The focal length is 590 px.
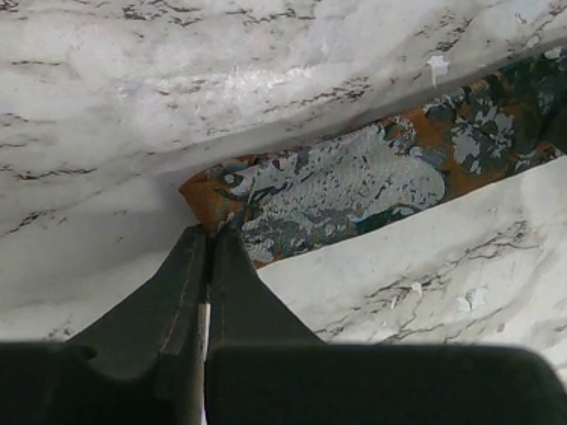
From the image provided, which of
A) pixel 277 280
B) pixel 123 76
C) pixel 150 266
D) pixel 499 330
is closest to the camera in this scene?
pixel 123 76

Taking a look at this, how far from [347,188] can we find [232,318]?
7.7 centimetres

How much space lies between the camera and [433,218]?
19.6cm

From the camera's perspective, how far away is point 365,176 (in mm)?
160

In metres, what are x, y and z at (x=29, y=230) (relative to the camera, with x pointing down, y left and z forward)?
(0.004, 0.060, 0.137)

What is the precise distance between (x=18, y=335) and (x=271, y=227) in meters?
0.070

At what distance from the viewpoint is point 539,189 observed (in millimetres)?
212

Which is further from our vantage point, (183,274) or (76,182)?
(76,182)

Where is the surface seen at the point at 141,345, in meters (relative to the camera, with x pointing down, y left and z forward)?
(0.017, 0.019, 0.077)

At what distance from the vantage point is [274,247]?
157 millimetres

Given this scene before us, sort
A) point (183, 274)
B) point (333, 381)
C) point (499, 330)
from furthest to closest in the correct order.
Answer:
point (499, 330)
point (183, 274)
point (333, 381)

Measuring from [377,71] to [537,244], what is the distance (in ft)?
0.352

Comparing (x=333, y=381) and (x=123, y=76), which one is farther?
(x=123, y=76)

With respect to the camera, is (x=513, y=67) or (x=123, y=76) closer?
(x=123, y=76)

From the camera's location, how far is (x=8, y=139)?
12.5 cm

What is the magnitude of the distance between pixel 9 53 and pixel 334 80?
0.263 feet

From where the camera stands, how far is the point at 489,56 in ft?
0.574

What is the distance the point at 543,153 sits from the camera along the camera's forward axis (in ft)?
0.610

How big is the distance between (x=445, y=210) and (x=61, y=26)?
131 mm

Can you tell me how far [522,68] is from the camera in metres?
0.172

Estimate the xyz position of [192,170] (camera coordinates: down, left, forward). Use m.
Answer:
(-0.011, 0.023, 0.149)

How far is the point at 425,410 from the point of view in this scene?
33mm

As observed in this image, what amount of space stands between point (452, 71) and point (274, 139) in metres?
0.058
